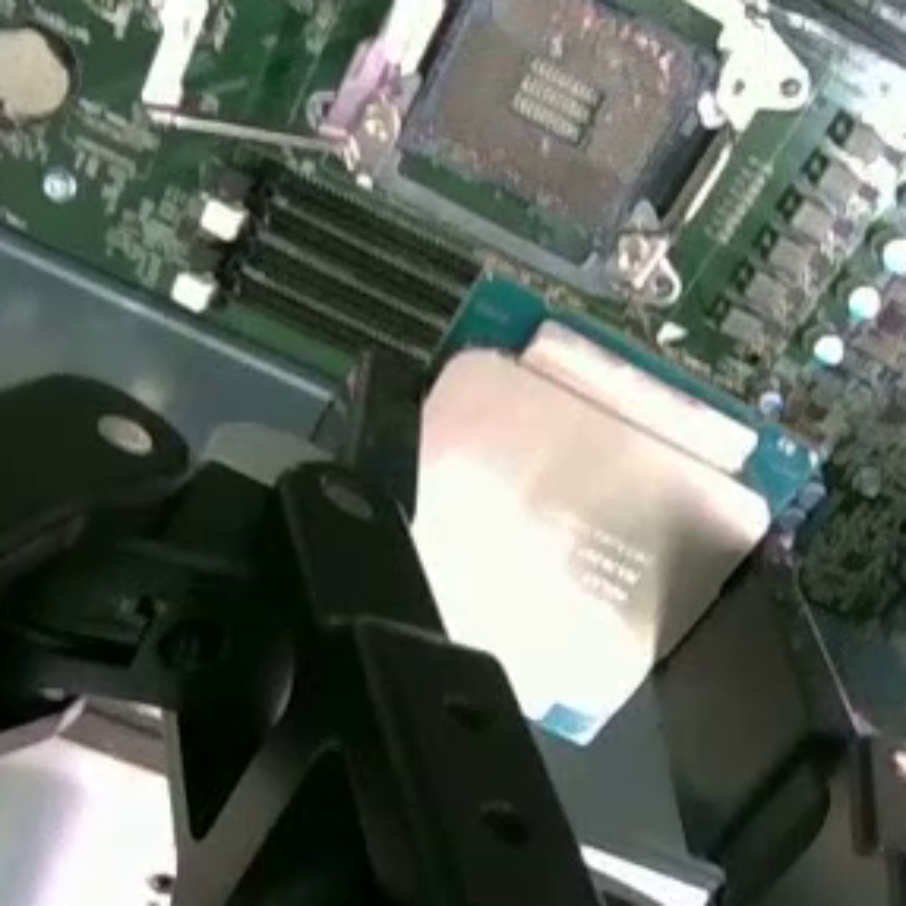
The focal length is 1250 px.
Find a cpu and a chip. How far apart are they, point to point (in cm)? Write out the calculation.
Cpu: at (582, 519), depth ≈ 14.8 cm
Chip: at (557, 93), depth ≈ 29.1 cm
Difference across the image ≈ 10.8 cm
Depth difference = 29.1 − 14.8 = 14.3 cm
Distance = √(difference across the image² + depth difference²) = √(10.8² + 14.3²) = 17.9 cm
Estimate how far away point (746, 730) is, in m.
0.14
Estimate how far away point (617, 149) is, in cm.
29.8
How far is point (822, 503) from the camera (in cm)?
35.5
